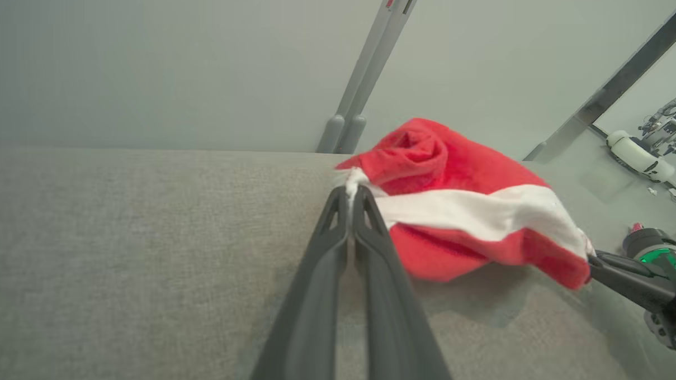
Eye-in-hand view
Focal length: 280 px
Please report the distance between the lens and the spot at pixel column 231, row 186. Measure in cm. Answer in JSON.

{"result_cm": 20.3}

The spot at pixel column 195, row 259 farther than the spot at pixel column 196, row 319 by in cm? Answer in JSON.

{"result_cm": 2.1}

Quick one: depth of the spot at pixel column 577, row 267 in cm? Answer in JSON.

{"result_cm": 16.9}

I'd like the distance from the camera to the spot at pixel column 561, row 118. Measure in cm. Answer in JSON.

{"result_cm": 99.1}

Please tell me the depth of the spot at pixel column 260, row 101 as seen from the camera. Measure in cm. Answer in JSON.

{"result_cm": 50.4}

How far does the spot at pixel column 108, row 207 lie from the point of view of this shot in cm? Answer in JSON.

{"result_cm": 16.0}

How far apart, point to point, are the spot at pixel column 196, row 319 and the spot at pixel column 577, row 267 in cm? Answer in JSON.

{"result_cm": 22.7}

